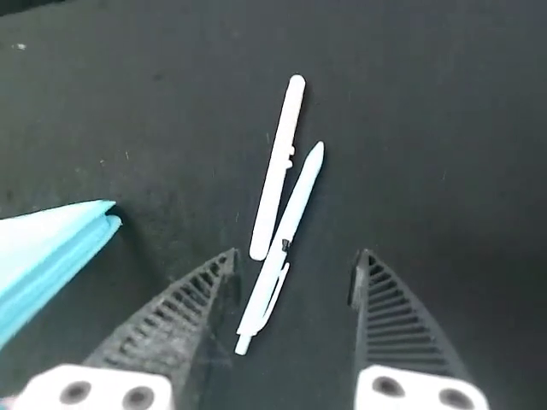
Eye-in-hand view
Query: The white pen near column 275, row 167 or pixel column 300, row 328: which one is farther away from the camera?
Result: The white pen near column 275, row 167.
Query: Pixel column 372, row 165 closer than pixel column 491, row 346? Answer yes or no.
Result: No.
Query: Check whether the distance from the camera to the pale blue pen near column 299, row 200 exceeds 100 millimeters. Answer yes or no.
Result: Yes.
